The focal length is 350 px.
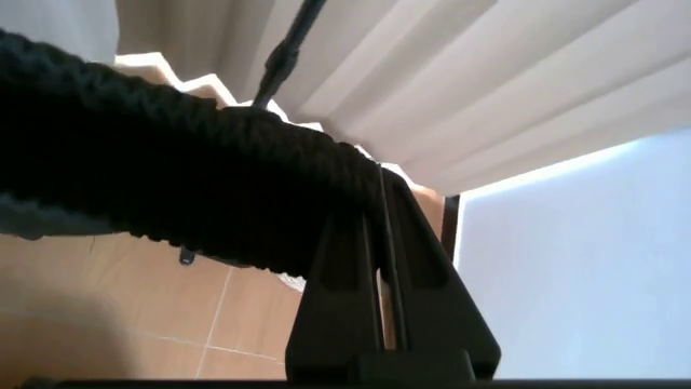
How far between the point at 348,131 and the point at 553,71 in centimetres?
66.7

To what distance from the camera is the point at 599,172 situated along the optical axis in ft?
3.383

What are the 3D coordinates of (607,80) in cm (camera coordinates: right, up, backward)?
(63.8, 28.2, -84.3)

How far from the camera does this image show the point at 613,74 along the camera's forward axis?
82.5 centimetres

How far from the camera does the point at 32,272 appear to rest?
0.888 meters

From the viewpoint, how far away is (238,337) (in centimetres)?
108.7

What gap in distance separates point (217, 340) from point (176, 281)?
0.713 feet

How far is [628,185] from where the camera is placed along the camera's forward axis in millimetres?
953

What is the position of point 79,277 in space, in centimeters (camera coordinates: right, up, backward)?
(-70.7, -21.4, -92.9)

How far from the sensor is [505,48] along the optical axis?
31.92 inches

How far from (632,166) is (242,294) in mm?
1198

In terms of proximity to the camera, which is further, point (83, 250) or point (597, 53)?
point (83, 250)

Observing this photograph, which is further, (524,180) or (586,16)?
(524,180)

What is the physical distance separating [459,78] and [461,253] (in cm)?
73.5

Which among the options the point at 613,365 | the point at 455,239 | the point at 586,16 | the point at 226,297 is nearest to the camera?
the point at 586,16

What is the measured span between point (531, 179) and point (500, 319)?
48.9 centimetres

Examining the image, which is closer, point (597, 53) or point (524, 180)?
point (597, 53)

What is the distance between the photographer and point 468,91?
0.970 metres

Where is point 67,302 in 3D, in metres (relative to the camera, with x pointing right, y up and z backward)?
(-0.721, -0.274, -0.907)

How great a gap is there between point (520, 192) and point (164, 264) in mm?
1196

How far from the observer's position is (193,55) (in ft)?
3.450

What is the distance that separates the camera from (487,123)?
3.549 feet

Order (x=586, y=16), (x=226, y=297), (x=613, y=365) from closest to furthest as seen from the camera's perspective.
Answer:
(x=586, y=16) → (x=613, y=365) → (x=226, y=297)
